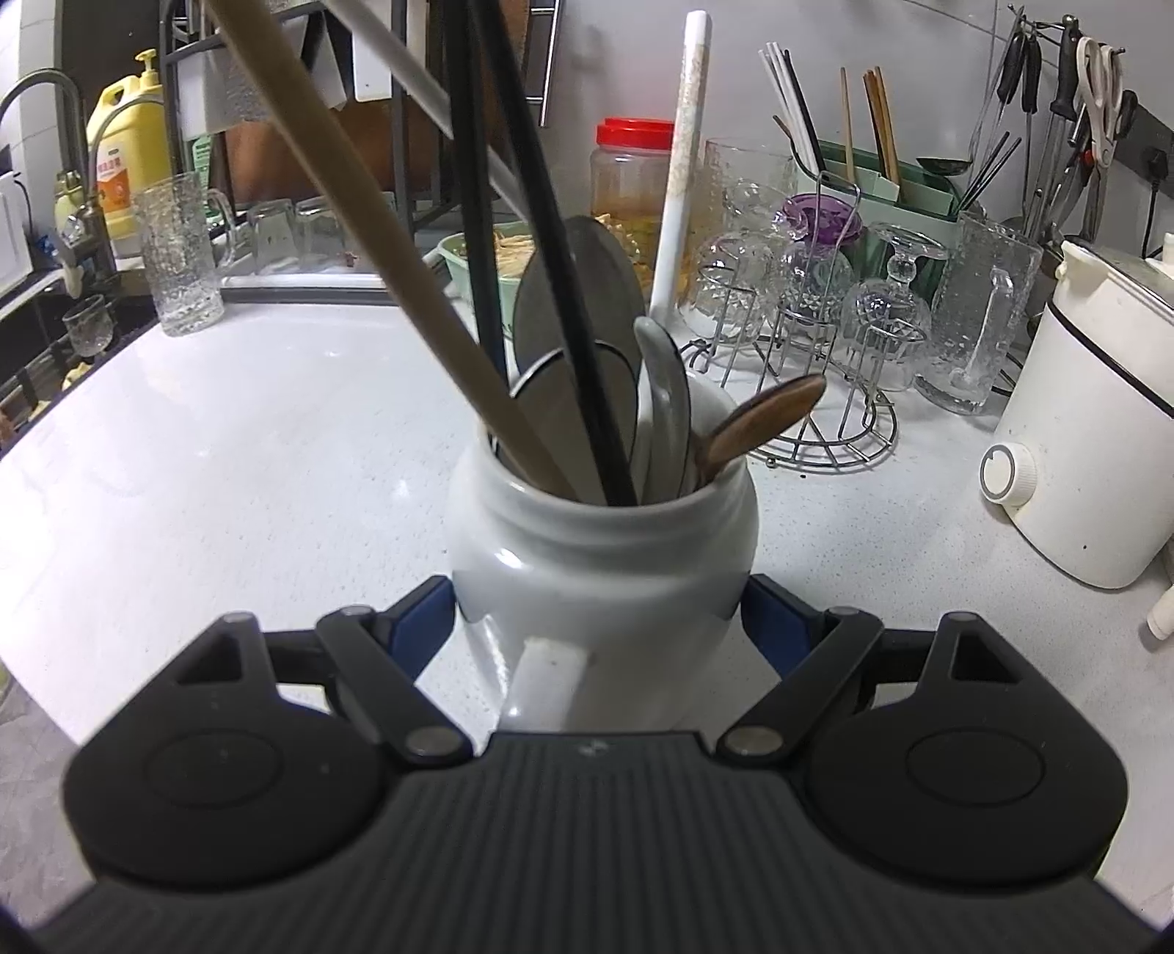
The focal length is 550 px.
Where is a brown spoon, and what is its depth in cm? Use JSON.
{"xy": [756, 422], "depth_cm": 9.4}
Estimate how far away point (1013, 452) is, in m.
0.260
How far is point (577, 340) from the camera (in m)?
0.088
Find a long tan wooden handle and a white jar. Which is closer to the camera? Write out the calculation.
Long tan wooden handle: at (323, 150), depth ≈ 5.0 cm
White jar: at (596, 614), depth ≈ 9.8 cm
Comparison: 5.0 < 9.8
Closer to the camera: long tan wooden handle
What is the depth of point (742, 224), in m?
0.337
